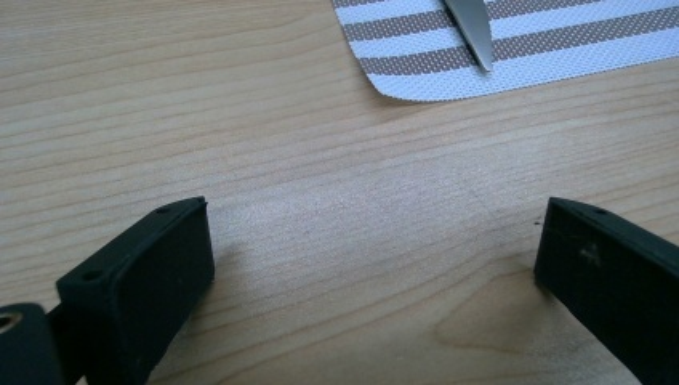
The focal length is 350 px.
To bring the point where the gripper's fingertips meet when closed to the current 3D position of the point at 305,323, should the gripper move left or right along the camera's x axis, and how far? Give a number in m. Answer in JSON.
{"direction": "left", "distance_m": 0.019}

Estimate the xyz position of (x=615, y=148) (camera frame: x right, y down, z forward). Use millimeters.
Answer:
(93, -15, 116)

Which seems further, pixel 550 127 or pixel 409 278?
pixel 550 127

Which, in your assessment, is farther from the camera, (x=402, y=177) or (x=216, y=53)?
(x=216, y=53)

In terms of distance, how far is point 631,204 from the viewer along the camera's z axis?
0.352 ft

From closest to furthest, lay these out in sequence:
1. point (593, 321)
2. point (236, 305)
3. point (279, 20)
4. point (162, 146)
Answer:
point (593, 321)
point (236, 305)
point (162, 146)
point (279, 20)

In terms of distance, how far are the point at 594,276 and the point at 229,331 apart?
86mm

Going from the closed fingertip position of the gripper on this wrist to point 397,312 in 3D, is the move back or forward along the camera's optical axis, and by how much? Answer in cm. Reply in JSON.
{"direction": "back", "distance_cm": 2.0}

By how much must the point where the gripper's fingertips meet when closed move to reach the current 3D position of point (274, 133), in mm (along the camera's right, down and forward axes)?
(-32, -28, 6)

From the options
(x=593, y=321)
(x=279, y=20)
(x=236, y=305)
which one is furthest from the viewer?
(x=279, y=20)

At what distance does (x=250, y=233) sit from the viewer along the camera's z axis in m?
0.103

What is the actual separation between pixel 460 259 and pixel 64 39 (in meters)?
0.172

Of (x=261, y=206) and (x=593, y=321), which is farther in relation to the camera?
(x=261, y=206)

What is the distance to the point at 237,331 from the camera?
0.300 feet

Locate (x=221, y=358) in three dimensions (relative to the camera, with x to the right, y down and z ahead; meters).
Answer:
(-0.030, 0.042, 0.088)

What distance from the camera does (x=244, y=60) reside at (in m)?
0.135

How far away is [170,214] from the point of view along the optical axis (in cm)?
7.6

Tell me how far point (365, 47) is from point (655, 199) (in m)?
0.110

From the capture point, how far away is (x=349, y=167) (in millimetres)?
113

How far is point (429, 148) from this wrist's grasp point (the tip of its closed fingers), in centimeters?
3.0

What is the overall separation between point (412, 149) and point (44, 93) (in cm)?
13.5

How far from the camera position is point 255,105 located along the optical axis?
0.125m

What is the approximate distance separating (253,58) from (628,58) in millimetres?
146

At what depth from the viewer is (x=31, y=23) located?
0.144m

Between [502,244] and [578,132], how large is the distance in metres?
0.053

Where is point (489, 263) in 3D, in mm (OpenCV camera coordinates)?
(43, 20, 99)

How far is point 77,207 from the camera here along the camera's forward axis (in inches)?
4.22
